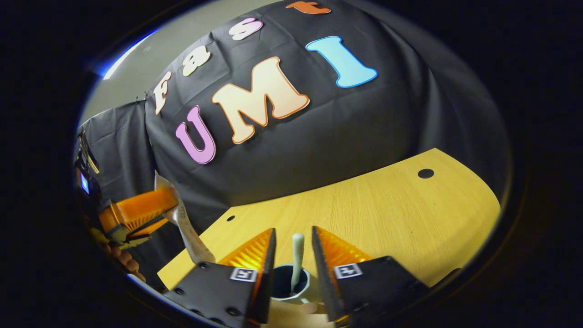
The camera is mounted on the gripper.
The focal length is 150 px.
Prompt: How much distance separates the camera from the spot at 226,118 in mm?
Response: around 585 mm

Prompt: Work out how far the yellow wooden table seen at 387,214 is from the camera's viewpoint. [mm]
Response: around 272 mm

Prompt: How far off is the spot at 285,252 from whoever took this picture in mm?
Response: around 317 mm

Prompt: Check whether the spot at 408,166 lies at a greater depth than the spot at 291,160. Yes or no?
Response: no

